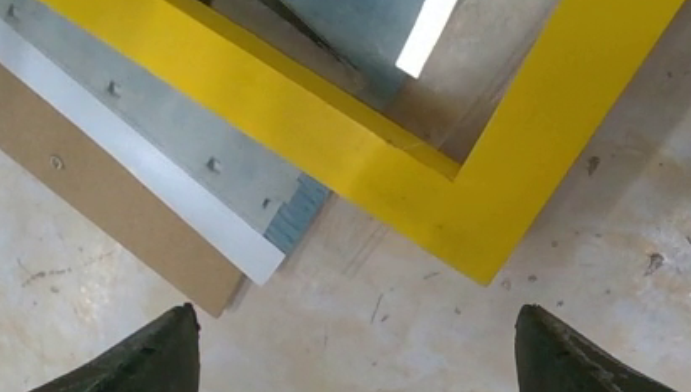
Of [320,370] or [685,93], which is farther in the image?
[320,370]

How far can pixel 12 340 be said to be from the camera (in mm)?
315

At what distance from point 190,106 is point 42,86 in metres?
0.058

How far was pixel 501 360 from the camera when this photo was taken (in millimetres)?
211

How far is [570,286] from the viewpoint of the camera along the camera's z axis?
192 mm

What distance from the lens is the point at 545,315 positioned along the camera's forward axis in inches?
5.22

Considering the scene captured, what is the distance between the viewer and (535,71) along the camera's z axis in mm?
157

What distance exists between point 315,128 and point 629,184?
7.8cm

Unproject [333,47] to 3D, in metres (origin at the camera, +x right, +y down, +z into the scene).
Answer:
(-0.003, -0.038, 0.191)

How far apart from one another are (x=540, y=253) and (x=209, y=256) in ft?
0.354

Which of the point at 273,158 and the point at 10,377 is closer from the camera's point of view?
the point at 273,158

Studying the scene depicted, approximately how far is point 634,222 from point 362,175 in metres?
0.069

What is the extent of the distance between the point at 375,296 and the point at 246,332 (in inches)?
2.18

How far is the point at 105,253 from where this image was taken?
26.7 centimetres

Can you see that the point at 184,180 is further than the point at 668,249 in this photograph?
Yes

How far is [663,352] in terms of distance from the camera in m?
0.188

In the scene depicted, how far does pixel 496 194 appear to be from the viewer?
0.561ft

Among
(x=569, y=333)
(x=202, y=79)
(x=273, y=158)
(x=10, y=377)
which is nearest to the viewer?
(x=569, y=333)

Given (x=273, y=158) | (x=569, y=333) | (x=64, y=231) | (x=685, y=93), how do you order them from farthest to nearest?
1. (x=64, y=231)
2. (x=273, y=158)
3. (x=685, y=93)
4. (x=569, y=333)

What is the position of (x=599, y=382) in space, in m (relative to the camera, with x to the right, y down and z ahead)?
(0.035, 0.026, 0.098)

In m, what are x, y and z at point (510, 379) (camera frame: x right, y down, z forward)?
(0.049, 0.054, 0.212)

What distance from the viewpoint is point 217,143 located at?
0.219 metres

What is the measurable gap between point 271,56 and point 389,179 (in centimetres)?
4.4
